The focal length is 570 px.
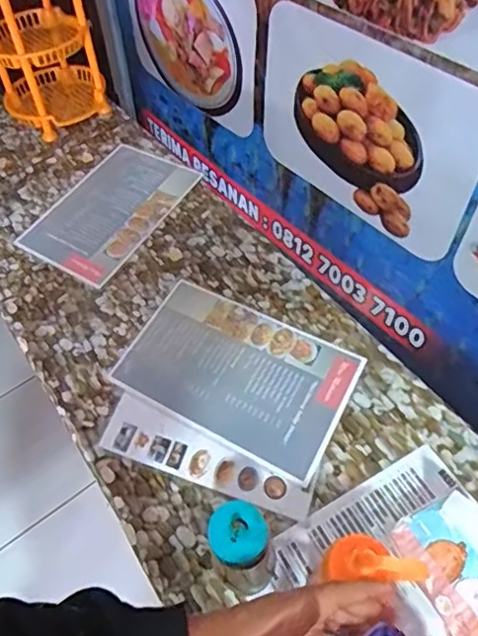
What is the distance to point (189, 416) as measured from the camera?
2.717 feet

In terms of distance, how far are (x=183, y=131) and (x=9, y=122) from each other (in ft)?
2.328

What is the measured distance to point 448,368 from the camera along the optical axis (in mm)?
1424

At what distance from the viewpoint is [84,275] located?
97.0cm

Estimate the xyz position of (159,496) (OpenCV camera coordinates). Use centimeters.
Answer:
(-10.6, 23.3, 76.2)

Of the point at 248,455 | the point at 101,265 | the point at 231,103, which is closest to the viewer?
the point at 248,455

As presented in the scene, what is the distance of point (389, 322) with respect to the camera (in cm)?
150.3

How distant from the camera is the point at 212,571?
714 mm

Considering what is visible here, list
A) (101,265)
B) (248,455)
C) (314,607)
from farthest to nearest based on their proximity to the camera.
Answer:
1. (101,265)
2. (248,455)
3. (314,607)

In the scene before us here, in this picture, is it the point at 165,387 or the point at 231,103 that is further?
the point at 231,103

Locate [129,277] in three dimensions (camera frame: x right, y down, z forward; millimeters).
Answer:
(-189, -71, 965)

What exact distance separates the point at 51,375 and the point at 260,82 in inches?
36.24

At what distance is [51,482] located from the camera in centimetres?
155.1

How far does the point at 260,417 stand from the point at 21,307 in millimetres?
445

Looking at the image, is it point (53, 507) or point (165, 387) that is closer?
point (165, 387)

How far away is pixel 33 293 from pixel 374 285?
87.8 cm

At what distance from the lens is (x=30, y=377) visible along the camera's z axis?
175.8 centimetres

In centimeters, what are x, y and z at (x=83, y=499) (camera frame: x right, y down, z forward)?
(-41.8, 48.2, 153.2)

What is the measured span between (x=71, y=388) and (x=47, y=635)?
45.8 cm

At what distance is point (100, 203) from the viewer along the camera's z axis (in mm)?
1082

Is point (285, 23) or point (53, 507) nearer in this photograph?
point (285, 23)

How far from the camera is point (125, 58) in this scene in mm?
1845

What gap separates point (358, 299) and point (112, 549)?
3.083 feet
